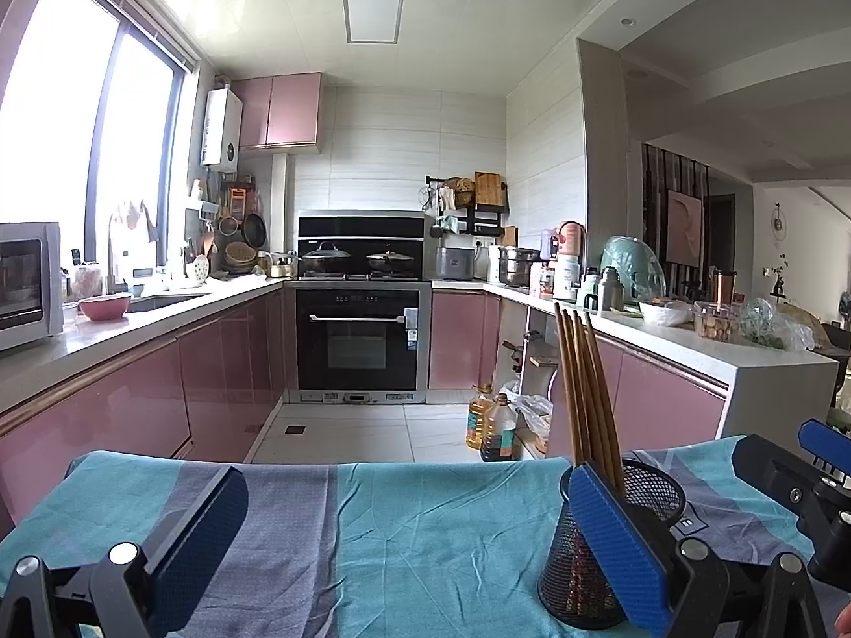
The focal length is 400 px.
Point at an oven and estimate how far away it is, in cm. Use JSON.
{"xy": [359, 340], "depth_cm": 243.1}
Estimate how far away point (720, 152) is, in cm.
264.7
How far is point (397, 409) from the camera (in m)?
2.471
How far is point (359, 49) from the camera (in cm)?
192.3
